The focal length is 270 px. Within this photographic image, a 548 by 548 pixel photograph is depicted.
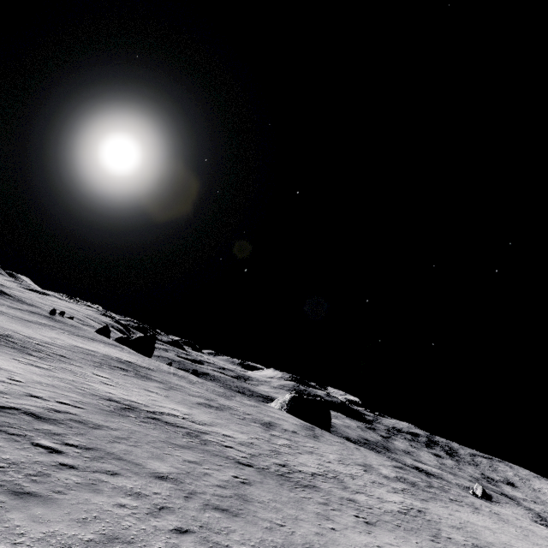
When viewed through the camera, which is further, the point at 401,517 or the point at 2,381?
the point at 401,517

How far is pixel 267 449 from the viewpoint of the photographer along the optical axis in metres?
21.1

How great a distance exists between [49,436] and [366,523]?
1452 cm

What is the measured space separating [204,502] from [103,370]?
24384mm

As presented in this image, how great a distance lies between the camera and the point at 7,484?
664 centimetres

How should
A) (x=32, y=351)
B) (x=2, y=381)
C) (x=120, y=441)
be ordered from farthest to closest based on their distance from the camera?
1. (x=32, y=351)
2. (x=2, y=381)
3. (x=120, y=441)

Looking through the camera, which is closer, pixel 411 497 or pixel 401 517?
pixel 401 517

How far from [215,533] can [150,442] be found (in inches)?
268

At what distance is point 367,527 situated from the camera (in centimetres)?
1291

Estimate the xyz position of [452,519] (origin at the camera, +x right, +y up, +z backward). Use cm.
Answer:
(1314, -1806, -2017)

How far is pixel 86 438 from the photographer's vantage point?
1088cm

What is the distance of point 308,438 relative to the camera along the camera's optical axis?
1347 inches

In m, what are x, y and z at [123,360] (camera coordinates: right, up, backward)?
(-22.59, -13.06, -41.19)

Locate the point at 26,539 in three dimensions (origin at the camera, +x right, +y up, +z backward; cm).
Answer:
(-481, -515, -532)

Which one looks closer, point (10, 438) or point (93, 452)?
point (10, 438)

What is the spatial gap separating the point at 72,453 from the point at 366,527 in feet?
42.5

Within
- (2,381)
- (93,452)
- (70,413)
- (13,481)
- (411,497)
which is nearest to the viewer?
(13,481)

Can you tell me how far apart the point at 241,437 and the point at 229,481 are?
10233mm

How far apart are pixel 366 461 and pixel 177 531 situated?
3305 centimetres

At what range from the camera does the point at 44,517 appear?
604 cm

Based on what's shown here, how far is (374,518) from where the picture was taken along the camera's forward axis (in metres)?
14.5

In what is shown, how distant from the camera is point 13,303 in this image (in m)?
60.6

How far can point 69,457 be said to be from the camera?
899cm
